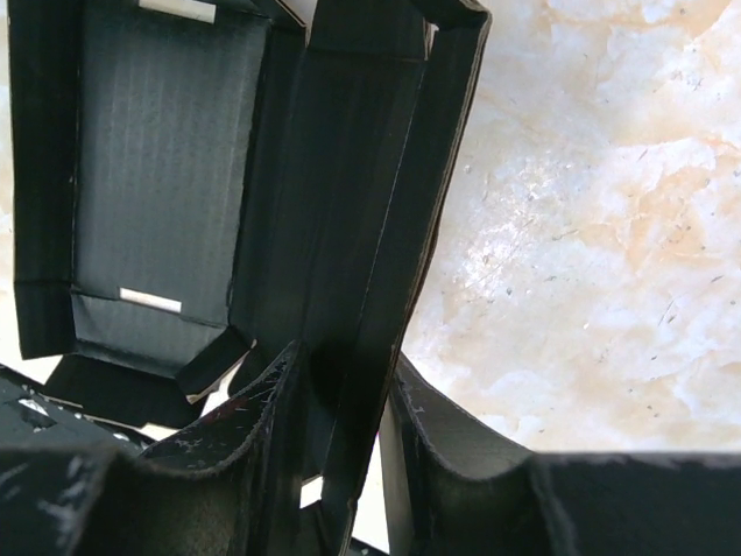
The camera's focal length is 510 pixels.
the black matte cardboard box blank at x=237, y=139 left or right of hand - Left
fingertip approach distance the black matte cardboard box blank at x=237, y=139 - 9.0 centimeters
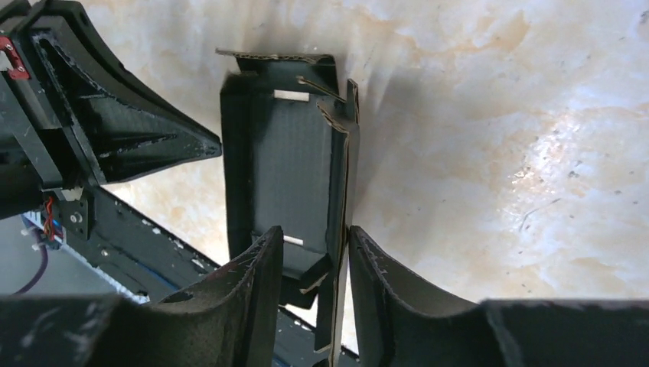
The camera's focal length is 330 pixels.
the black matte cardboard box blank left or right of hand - Left
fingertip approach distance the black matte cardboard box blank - 11.7 centimeters
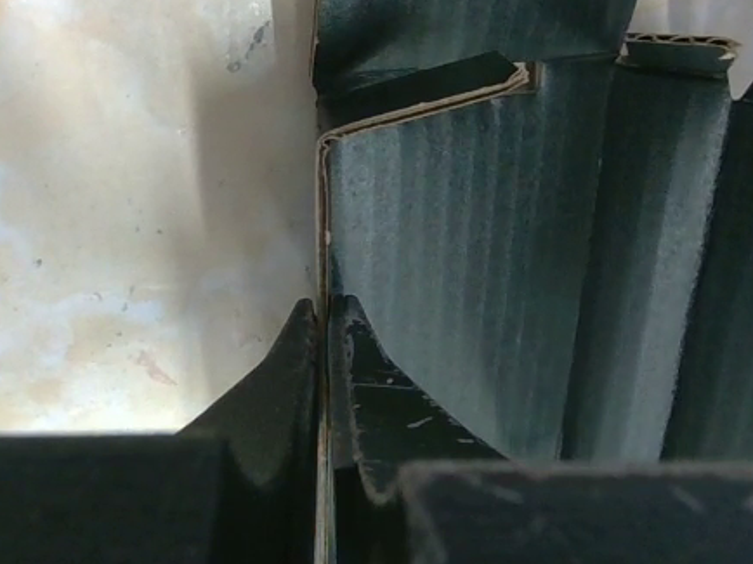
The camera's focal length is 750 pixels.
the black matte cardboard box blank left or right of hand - Right
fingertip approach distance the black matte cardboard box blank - 1.2 centimeters
